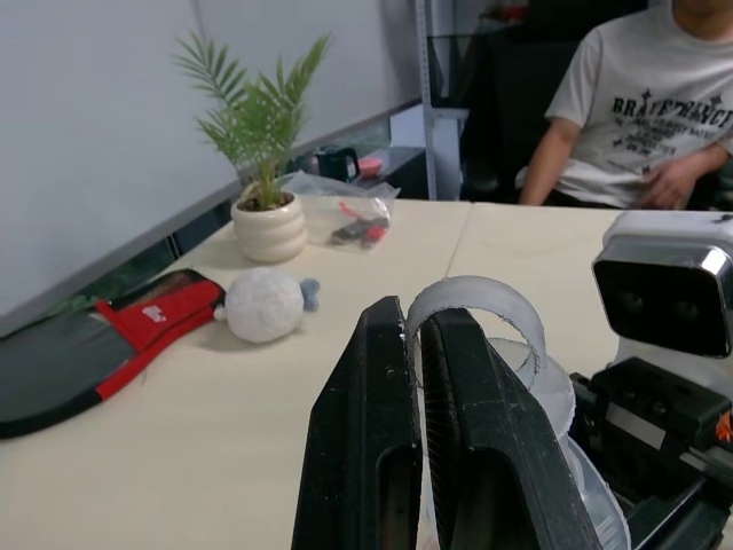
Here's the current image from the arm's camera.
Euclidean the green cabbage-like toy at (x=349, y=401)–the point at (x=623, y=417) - not found
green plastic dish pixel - not visible
